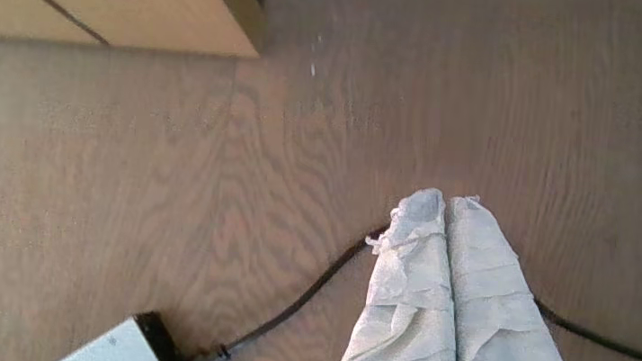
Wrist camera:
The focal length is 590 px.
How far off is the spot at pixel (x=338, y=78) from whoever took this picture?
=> I'd say 0.60 m.
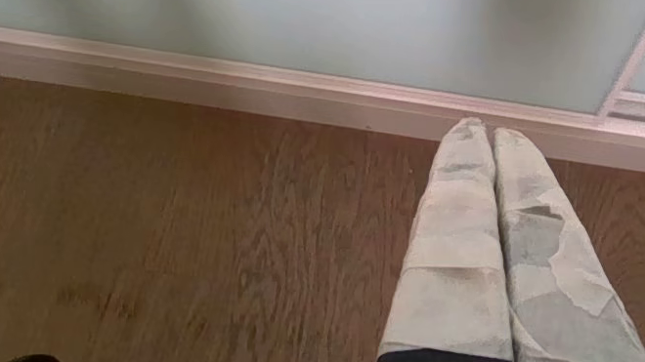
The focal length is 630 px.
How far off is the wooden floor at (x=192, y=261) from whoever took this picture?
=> I'd say 0.74 m.
